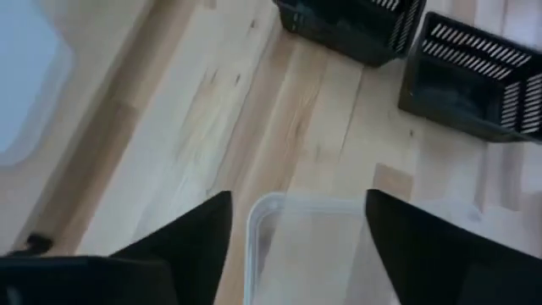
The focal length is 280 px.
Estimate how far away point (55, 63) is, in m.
0.254
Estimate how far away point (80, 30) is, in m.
0.264
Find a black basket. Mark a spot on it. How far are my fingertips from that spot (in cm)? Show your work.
Where the fingertips would meet: pixel (298, 203), depth: about 11.0 cm
Black basket: pixel (472, 80), depth: about 35.6 cm
Forward = object depth - fingertip depth = 35.6 - 11.0 = 24.6 cm
Right of the fingertips: about 25.2 cm
Down from the fingertips: about -11.8 cm
Straight-line distance = sqrt(forward^2 + right^2 + down^2) = sqrt(24.6^2 + 25.2^2 + (-11.8)^2) = 37.1 cm
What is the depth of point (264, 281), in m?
0.271
